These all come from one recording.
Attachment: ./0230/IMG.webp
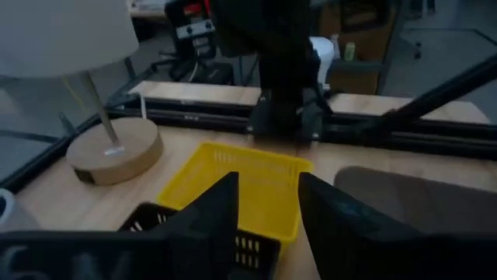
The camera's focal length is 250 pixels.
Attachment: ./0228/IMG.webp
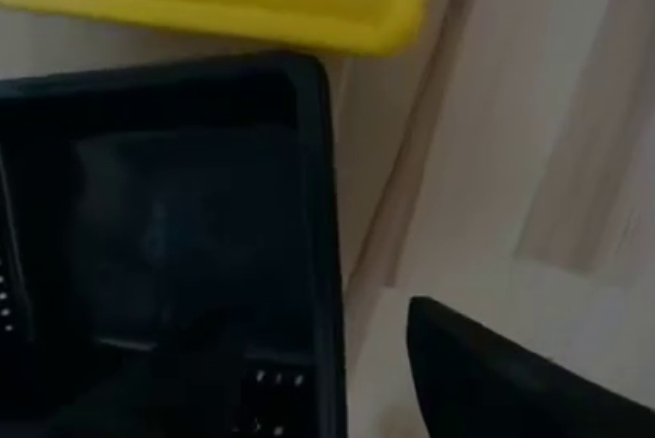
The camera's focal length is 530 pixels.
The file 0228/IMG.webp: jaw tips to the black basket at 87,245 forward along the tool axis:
13.3 cm
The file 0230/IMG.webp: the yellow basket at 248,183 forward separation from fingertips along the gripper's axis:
22.4 cm
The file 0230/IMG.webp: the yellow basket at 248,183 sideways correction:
1.3 cm to the left
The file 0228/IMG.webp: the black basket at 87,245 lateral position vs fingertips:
10.4 cm to the left
